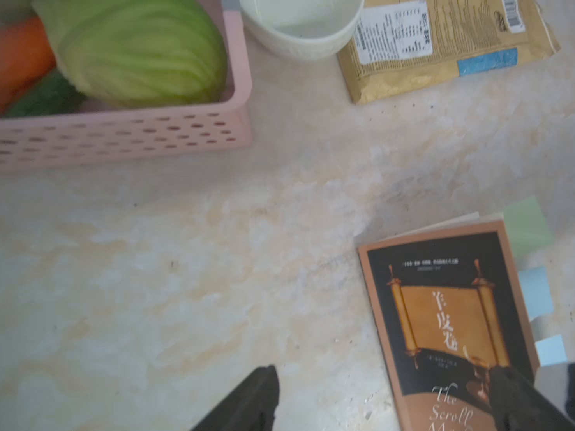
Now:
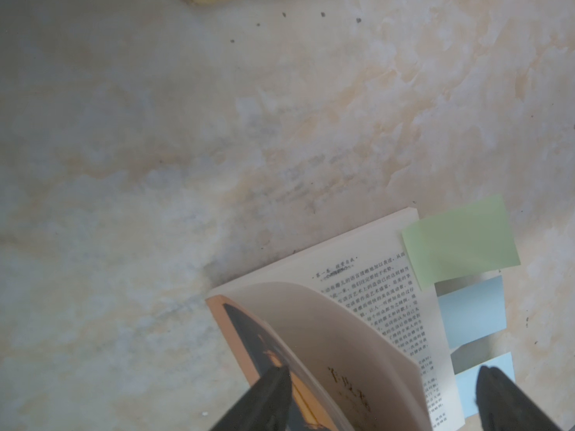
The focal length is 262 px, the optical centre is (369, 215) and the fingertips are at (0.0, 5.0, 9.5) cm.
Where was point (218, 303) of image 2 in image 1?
[364, 250]
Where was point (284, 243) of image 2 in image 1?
[390, 227]
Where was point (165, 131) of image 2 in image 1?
[336, 162]
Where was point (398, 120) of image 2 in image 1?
[456, 158]
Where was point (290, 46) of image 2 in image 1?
[397, 121]
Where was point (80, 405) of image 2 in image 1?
[274, 315]
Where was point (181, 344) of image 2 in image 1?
[329, 286]
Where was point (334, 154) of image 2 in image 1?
[419, 176]
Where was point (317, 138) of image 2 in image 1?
[410, 167]
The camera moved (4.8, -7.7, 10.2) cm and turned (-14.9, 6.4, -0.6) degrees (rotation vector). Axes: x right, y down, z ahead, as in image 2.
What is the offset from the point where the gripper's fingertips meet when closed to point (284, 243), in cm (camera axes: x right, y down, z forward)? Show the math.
Match in image 1: (390, 227)
Lens distortion: small
Without the rotation = (390, 227) rotated by (14.9, -6.4, 0.6) degrees = (361, 158)
Parallax in y = 158 - 243 = -85 px
Pixels from centre = 158 - 215 = -57 px
Depth = (focal length · move down - pixels from centre · move ahead) / parallax = (262 · (-7.7) - (-57) · 10.2) / (-85) = (-2017.4 - (-581.4)) / (-85) = -1436 / (-85) = 16.9 cm
Right of the camera = (x - centre x) · depth / focal length = (284 - 369) · 16.9 / 262 = -5.5 cm
Down from the camera = (y - centre y) · depth / focal length = (243 - 215) · 16.9 / 262 = 1.8 cm
From the fingertips = (right, down, depth) - fingertips = (-5.5, 1.8, 16.9) - (0.0, 5.0, 9.5) = (-5.5, -3.2, 7.4) cm
Would closing now pinch that exact spot? no
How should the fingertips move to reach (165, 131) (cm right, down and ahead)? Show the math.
Match in image 1: (336, 162)
Lens distortion: small
Without the rotation = (336, 162) rotated by (14.9, -6.4, 0.6) degrees = (302, 83)
Parallax in x = 302 - 165 = 137 px
Pixels from centre = 302 - 369 = -67 px
Depth = (focal length · move right - pixels from centre · move ahead) / parallax = (262 · 4.8 - (-67) · 10.2) / 137 = (1257.6 - (-683.4)) / 137 = 1941 / 137 = 14.2 cm
Right of the camera ≈ -11.1 cm
Down from the camera ≈ -4.3 cm
From the fingertips = (right, down, depth) - fingertips = (-11.1, -4.3, 14.2) - (0.0, 5.0, 9.5) = (-11.1, -9.3, 4.7) cm
Would closing now pinch that exact spot? no
